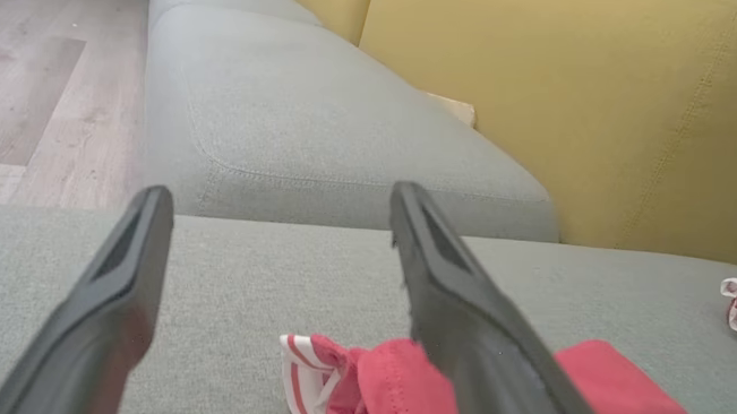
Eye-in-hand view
depth at pixel (x=225, y=268): 39 cm.
measured depth of pixel (x=582, y=181): 89 cm.
Euclidean pixel (x=582, y=181)–pixel (x=483, y=113): 29 cm.
